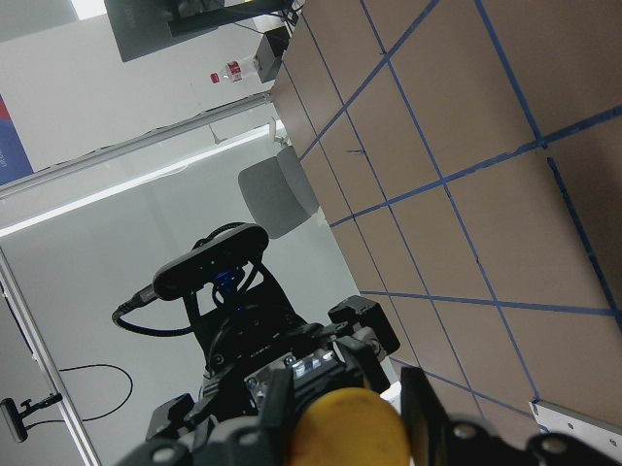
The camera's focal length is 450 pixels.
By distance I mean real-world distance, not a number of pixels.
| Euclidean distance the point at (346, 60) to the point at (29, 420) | 1.40m. |
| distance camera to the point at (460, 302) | 0.93m. |
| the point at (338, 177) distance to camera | 1.25m. |
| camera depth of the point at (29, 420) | 1.38m. |
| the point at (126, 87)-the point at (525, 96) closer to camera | The point at (525, 96). |
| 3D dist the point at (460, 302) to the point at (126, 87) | 2.33m. |
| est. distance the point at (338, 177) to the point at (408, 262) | 0.33m. |
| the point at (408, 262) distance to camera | 1.07m. |
